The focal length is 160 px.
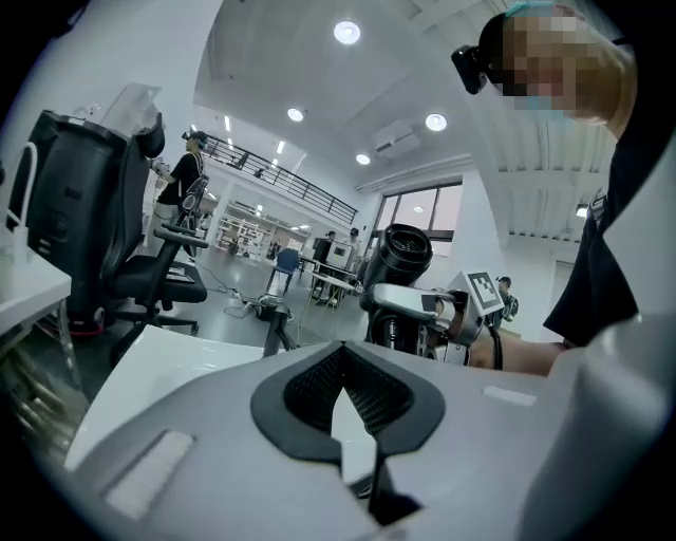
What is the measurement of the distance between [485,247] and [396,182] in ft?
12.425

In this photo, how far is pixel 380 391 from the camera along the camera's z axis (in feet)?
0.228

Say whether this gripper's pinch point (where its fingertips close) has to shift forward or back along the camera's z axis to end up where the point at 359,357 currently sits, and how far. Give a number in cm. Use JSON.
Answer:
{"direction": "back", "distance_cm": 2.3}

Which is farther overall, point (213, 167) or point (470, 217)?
point (213, 167)

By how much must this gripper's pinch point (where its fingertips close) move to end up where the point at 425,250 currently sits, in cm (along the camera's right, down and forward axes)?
(9.1, -7.2, 6.4)

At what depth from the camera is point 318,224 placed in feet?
20.067

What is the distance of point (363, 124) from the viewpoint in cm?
367.8

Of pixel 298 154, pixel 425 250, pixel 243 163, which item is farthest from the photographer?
pixel 298 154

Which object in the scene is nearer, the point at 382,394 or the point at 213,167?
the point at 382,394

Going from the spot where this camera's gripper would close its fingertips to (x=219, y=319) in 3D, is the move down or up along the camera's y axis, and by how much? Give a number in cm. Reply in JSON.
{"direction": "down", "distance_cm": 41.9}

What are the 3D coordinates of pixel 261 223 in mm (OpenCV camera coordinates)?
(-2773, -1514, 5184)

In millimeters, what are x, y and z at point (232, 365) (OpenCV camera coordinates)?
(-271, 249, 320)

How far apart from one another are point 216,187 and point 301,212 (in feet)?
9.901

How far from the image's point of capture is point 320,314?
8.245ft

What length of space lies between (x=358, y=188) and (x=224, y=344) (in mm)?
7092

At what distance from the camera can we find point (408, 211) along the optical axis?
5125mm

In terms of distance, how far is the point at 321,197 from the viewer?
5950mm

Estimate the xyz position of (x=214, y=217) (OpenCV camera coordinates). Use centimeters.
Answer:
(-392.5, -154.7, 413.5)

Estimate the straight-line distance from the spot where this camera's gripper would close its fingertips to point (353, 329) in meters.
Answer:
2.440

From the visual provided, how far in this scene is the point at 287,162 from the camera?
512.8 centimetres

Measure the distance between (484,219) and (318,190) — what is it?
17.753 ft

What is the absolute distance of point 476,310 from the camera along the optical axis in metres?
0.155

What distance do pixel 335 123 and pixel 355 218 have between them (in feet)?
12.371

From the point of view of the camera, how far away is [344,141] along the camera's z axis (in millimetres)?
4482

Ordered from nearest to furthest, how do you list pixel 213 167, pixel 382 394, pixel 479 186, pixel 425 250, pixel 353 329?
pixel 382 394, pixel 425 250, pixel 353 329, pixel 479 186, pixel 213 167

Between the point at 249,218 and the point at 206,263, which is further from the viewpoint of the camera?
the point at 249,218

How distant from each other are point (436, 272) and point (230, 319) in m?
4.361
